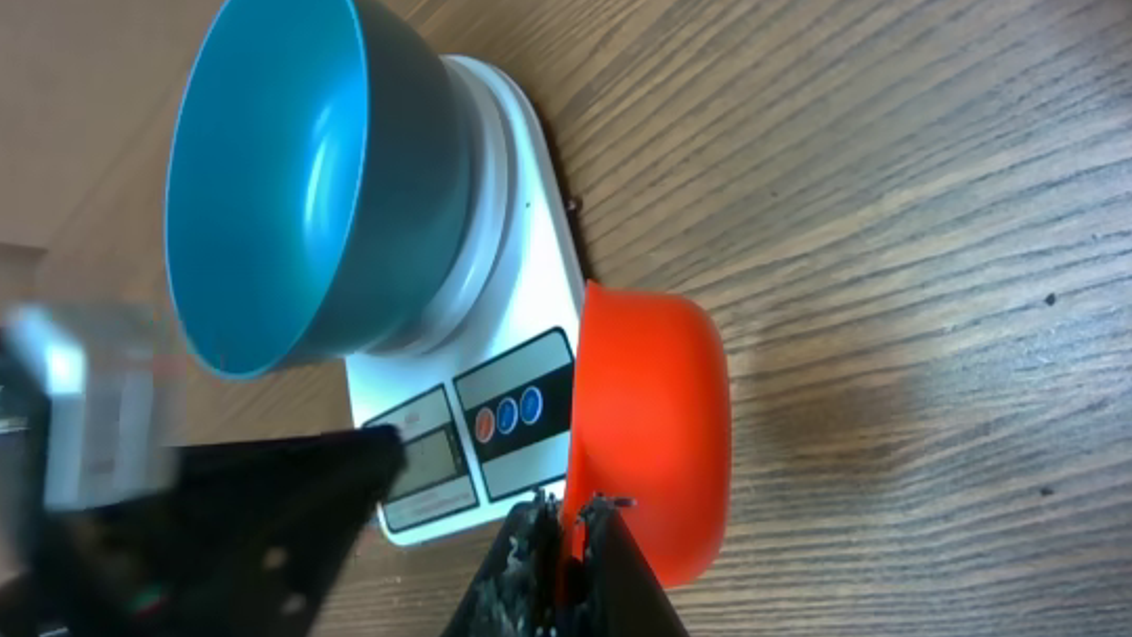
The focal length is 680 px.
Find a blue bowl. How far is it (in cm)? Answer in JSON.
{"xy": [321, 170], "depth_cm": 34.1}
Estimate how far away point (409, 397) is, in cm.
31.7
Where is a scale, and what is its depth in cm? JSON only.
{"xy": [466, 382], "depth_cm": 29.4}
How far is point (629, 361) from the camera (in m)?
0.127
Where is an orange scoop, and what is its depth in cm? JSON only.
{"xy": [652, 376], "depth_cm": 12.6}
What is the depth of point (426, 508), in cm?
31.2
